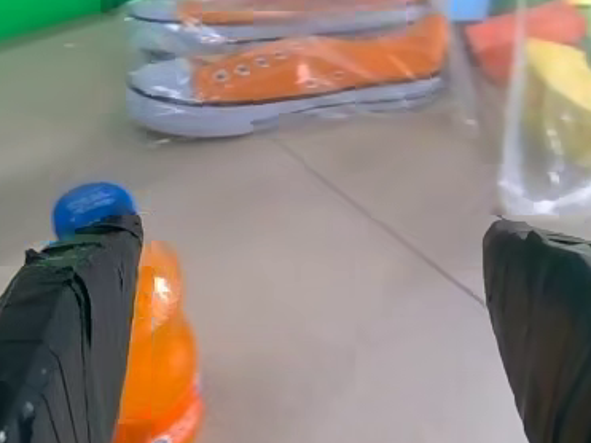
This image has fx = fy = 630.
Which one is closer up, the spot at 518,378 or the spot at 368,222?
the spot at 518,378
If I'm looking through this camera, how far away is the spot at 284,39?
48.7 centimeters
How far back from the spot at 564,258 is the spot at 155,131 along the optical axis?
39.3 centimeters
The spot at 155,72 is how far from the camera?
45.9 centimeters
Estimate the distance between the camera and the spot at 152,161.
44.9 centimeters
